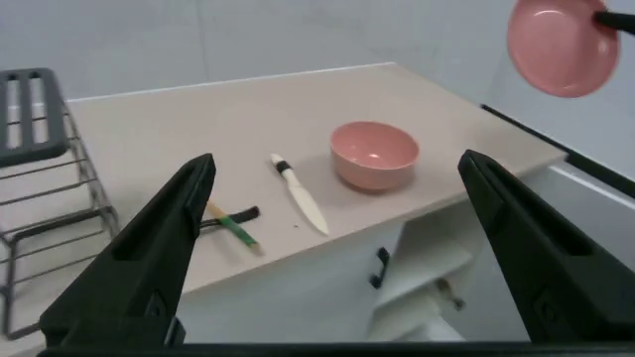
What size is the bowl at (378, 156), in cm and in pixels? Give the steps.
Actual span ≈ 14.6 cm
Endpoints: (331, 156), (417, 156)
Span in pixels = 417 − 331 = 86 px
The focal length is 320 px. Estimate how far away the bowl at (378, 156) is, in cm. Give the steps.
Distance = focal length × actual span ÷ span in pixels = 320 × 14.6 ÷ 86 = 54.3 cm
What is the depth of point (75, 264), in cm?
38.7
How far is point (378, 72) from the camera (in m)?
1.00
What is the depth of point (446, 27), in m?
1.11
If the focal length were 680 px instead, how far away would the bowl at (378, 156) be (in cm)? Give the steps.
Distance = focal length × actual span ÷ span in pixels = 680 × 14.6 ÷ 86 = 115.4 cm
